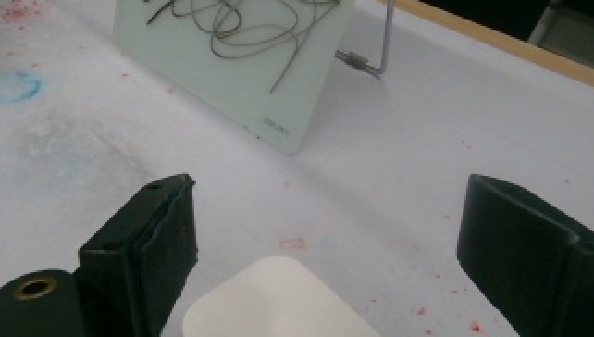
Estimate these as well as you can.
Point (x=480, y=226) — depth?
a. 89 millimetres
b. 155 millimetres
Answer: a.
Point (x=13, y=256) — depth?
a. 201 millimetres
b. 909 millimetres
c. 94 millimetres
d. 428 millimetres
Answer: a.
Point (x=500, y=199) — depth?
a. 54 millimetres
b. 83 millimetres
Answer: b.
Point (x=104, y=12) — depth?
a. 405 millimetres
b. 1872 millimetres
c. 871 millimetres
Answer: a.
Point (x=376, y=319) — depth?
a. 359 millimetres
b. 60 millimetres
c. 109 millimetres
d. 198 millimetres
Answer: d.
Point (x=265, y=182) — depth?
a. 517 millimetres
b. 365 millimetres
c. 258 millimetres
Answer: c.
